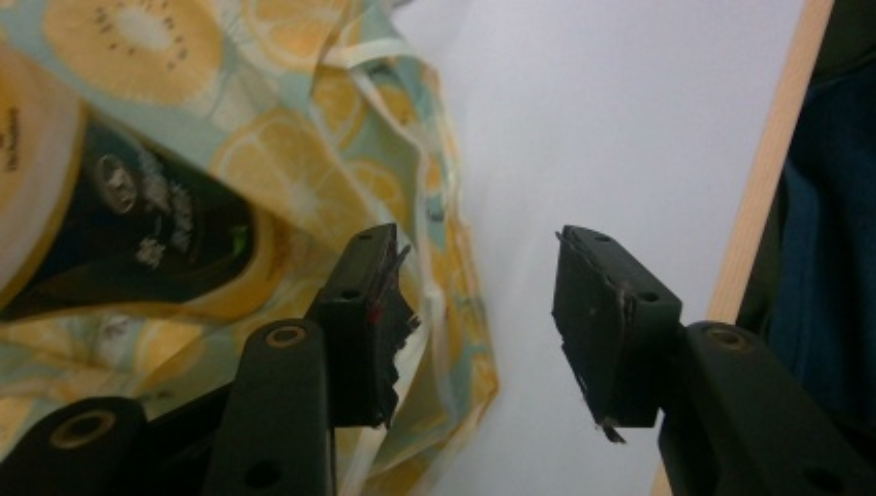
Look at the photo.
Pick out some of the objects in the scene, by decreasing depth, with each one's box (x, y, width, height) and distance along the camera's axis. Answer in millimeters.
- dark blue cloth: [769, 64, 107, 362]; 249 mm
- lemon print fabric: [43, 0, 178, 105]; 132 mm

